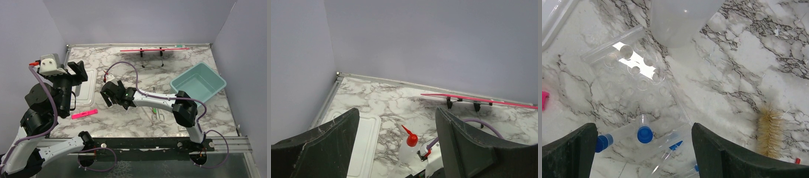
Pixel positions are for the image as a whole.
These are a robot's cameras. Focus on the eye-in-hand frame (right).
the tan brush seen at 769,130 horizontal side vs hand ... right
TCP advance needed to reach the tan brush seen at 769,130 ... 3.6 centimeters
